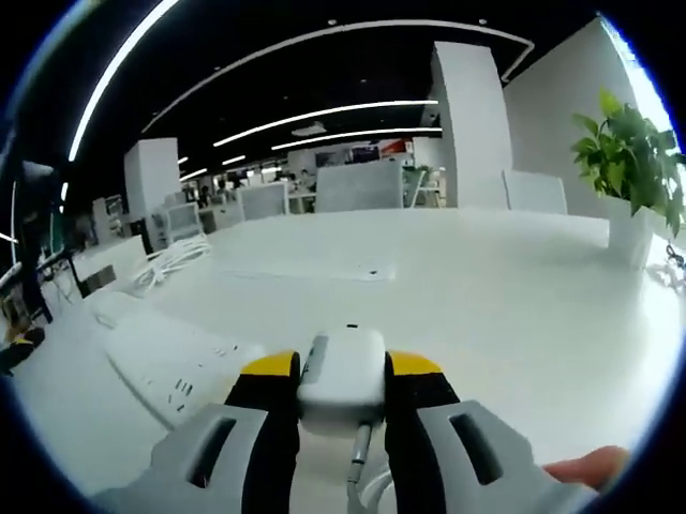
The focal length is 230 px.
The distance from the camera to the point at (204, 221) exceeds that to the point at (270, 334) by 2564 millimetres.
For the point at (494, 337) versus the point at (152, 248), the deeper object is the point at (152, 248).
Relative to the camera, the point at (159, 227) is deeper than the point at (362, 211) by 2168 millimetres.
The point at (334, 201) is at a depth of 1109 millimetres.
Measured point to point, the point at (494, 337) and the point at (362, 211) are 764 millimetres apart.
